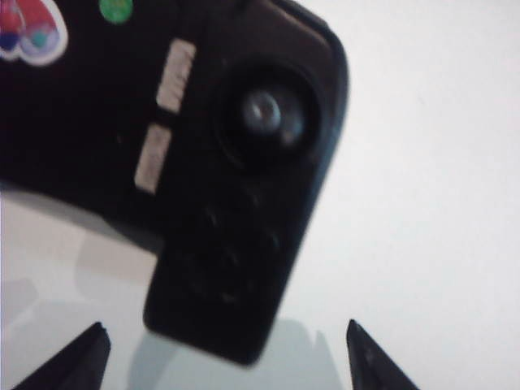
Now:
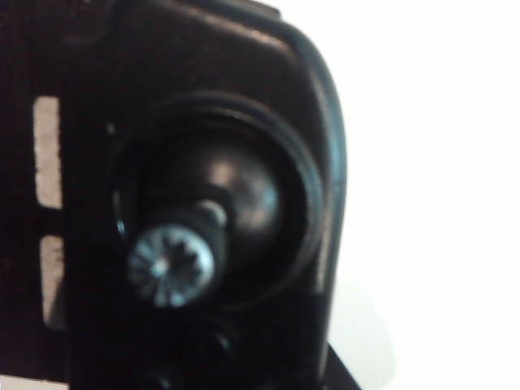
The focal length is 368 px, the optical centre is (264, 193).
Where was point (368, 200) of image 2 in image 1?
[358, 158]
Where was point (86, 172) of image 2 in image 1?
[200, 81]
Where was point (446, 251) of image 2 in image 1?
[405, 205]
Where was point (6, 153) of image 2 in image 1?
[145, 64]
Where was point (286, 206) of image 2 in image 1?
[313, 120]
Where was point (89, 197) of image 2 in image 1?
[199, 96]
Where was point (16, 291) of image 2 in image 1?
[125, 156]
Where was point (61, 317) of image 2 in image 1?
[151, 178]
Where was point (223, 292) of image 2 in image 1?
[266, 166]
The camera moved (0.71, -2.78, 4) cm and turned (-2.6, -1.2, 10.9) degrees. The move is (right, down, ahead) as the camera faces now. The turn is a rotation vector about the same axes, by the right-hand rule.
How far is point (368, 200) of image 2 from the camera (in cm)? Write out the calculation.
Same point in image 1: (358, 158)
Lens distortion: small
Without the rotation = (358, 158) rotated by (2.6, 1.2, -10.9) degrees = (357, 123)
Parallax in y = 123 - 200 = -77 px
Pixels from centre = 123 - 193 = -70 px
Depth = (focal length * move down - pixels from centre * move ahead) / parallax = (368 * (-2.78) - (-70) * 4) / (-77) = (-1023.04 - (-280)) / (-77) = -743.04 / (-77) = 9.6 cm
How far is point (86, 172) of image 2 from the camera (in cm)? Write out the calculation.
Same point in image 1: (200, 81)
Lens distortion: small
Without the rotation = (200, 81) rotated by (2.6, 1.2, -10.9) degrees = (185, 77)
Parallax in x = 185 - 86 = 99 px
Pixels from centre = 185 - 264 = -79 px
Depth = (focal length * move right - pixels from centre * move ahead) / parallax = (368 * 0.71 - (-79) * 4) / 99 = (261.28 - (-316)) / 99 = 577.28 / 99 = 5.8 cm
